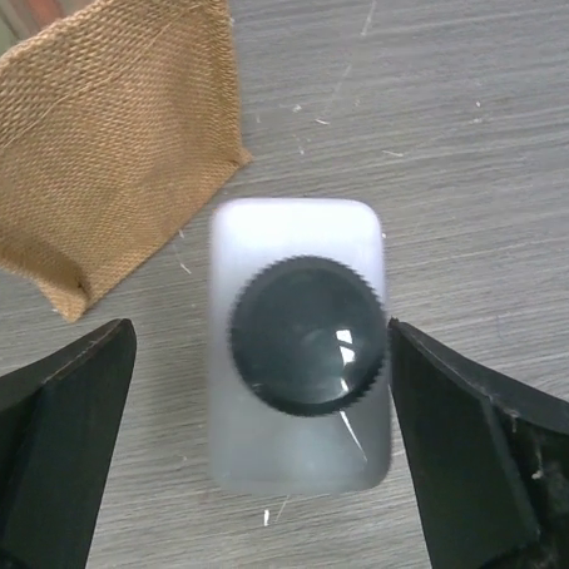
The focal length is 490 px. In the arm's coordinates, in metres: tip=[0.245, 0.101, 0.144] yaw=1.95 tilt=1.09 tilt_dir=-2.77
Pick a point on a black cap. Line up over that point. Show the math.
Black cap: pixel (310, 323)
Going straight down, the gripper lands at: (258, 332)
Error right in the picture: about 0.011 m
Error up in the picture: about -0.002 m
Picture right, in the arm's axes = (cos(yaw), sin(yaw)) = (cos(1.95), sin(1.95)) = (-0.370, 0.929)
Picture up, in the arm's axes = (-sin(yaw), cos(yaw)) = (-0.929, -0.370)
Move = error right * picture right + error up * picture up = 0.011 * (-0.370, 0.929) + (-0.002) * (-0.929, -0.370) = (-0.002, 0.011) m
New position = tip + move = (0.245, 0.101) + (-0.002, 0.011) = (0.243, 0.112) m
Length of the move = sqrt((-0.002)^2 + 0.011^2) = 0.011 m
Lined up to begin with (within 0.02 m)? 0.011 < 0.02, so yes
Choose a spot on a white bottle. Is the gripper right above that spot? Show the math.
White bottle: pixel (298, 365)
Going straight down, the gripper lands at: (258, 332)
Error right in the picture: about 0.009 m
Error up in the picture: about -0.011 m
Picture right, in the arm's axes = (cos(yaw), sin(yaw)) = (cos(1.95), sin(1.95)) = (-0.370, 0.929)
Picture up, in the arm's axes = (-sin(yaw), cos(yaw)) = (-0.929, -0.370)
Move = error right * picture right + error up * picture up = 0.009 * (-0.370, 0.929) + (-0.011) * (-0.929, -0.370) = (0.007, 0.012) m
New position = tip + move = (0.245, 0.101) + (0.007, 0.012) = (0.252, 0.113) m
Length of the move = sqrt(0.007^2 + 0.012^2) = 0.014 m
Lined up (within 0.02 m)? 0.014 < 0.02, so yes
